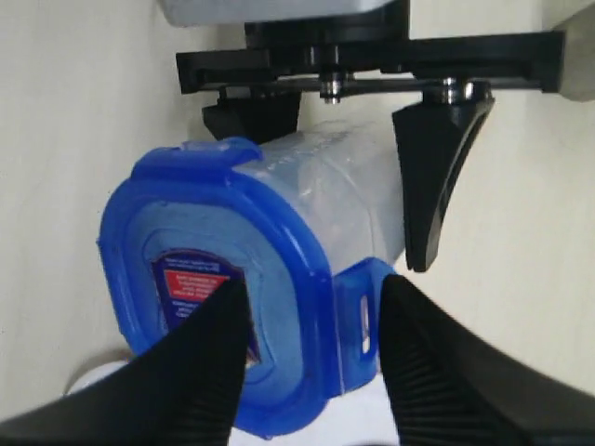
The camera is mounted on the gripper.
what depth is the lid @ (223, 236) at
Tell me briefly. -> About 11.8 cm.
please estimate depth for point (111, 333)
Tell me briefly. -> About 26.6 cm.
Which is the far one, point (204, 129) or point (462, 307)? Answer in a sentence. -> My answer is point (462, 307).
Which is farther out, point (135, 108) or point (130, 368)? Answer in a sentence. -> It would be point (135, 108).
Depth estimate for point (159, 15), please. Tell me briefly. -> 27.0 cm from the camera.
